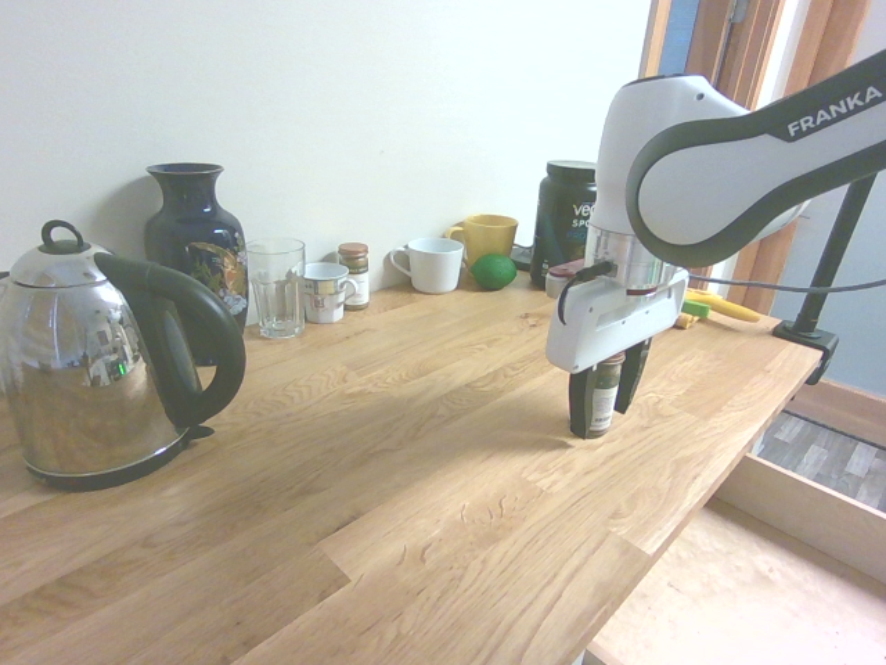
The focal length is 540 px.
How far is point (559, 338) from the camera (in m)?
0.50
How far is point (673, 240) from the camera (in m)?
0.38
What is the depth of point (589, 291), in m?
0.49
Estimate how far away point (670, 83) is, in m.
0.44
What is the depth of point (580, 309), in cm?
48.4
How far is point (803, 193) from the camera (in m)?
0.33
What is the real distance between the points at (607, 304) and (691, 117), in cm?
17.0
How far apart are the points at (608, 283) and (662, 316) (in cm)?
11.7
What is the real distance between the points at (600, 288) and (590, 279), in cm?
1.3
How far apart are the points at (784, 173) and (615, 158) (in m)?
0.17
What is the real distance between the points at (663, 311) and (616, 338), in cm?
8.7
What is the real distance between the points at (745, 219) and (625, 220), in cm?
14.6
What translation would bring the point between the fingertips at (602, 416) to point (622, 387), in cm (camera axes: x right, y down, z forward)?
2.8, -3.1, 1.8
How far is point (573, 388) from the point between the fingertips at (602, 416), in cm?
7.8
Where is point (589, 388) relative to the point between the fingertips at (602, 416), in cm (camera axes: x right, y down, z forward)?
-3.3, -3.8, -6.6
